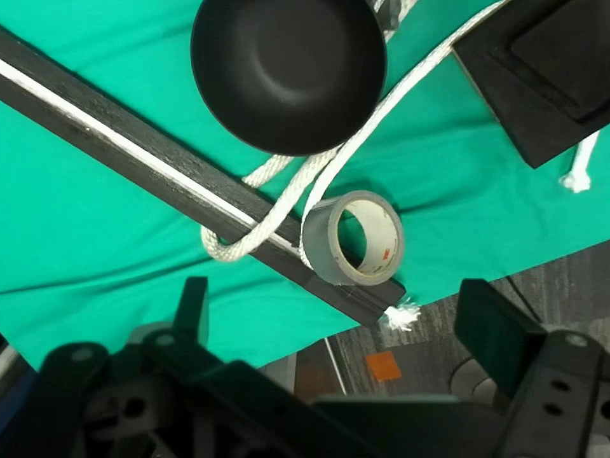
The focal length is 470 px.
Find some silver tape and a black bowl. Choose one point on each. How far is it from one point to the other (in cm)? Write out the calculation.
Silver tape: at (322, 241), depth ~ 46.8 cm
Black bowl: at (289, 76), depth ~ 47.2 cm
Offset in the image plane ~ 17.0 cm
Depth offset = 47.2 - 46.8 = 0.4 cm
Straight-line distance = sqrt(offset in the image plane**2 + depth offset**2) = sqrt(17.0**2 + 0.4**2) = 17.0 cm
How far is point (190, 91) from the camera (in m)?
0.50
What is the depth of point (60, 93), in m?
0.49
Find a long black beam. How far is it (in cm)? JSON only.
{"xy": [117, 137], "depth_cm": 50.3}
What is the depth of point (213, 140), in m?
0.52
